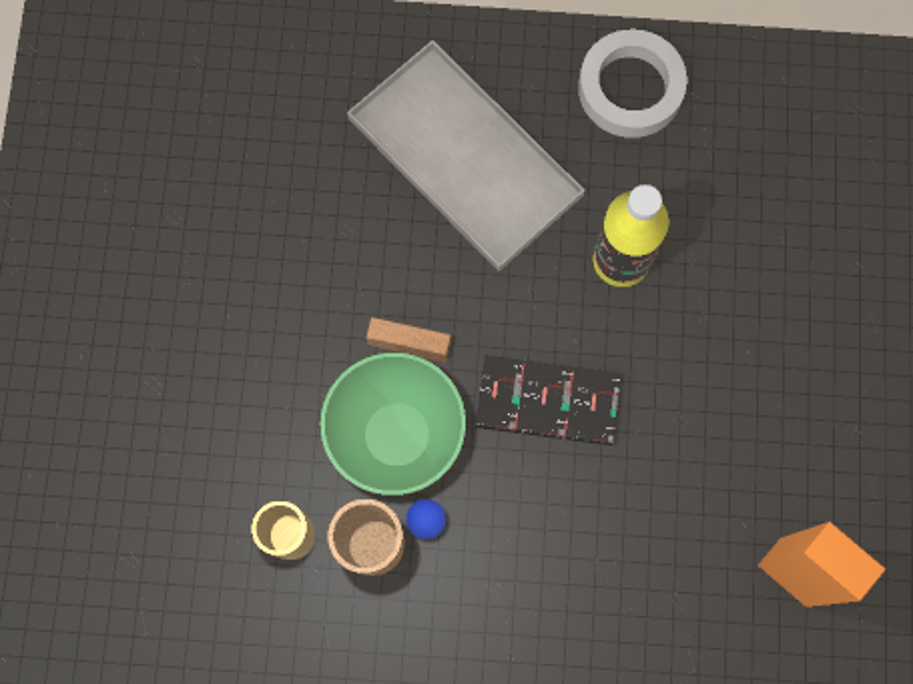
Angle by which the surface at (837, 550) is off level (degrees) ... 0
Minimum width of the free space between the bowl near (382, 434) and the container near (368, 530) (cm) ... 1.3
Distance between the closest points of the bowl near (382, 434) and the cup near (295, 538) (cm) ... 5.1
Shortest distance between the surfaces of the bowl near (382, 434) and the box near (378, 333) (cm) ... 2.1
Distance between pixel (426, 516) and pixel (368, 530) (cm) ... 7.0
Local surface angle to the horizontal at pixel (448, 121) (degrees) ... 0
